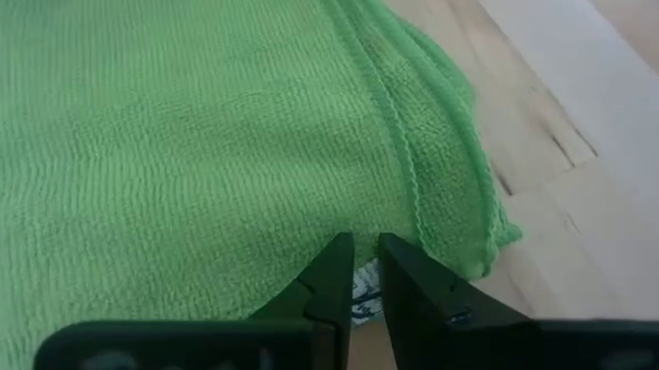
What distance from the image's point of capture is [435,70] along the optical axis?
13.0 centimetres

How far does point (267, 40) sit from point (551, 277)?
0.417 feet

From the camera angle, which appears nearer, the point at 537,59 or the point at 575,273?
the point at 575,273

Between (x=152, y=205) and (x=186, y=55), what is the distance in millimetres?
59

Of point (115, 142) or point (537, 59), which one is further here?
point (537, 59)

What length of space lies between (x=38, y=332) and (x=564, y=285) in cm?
15.5

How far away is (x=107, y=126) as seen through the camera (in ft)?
0.40

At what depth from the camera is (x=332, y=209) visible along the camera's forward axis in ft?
0.37

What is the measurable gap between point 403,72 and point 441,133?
0.03 metres

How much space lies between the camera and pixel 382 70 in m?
0.13

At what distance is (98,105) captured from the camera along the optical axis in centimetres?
12.5

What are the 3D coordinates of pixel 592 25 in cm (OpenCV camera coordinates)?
(10.9, -6.7, 15.0)

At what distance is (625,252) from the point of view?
0.12 metres

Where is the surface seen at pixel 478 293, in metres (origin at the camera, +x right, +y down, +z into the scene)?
(0.028, 0.020, 0.067)

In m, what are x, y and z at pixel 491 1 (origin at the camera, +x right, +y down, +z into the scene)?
(0.069, -0.079, 0.155)

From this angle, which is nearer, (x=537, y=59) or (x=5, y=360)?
(x=5, y=360)

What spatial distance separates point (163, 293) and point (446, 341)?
82mm

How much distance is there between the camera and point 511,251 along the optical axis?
11.5cm

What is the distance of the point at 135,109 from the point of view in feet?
0.41

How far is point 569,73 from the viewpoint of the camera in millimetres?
141
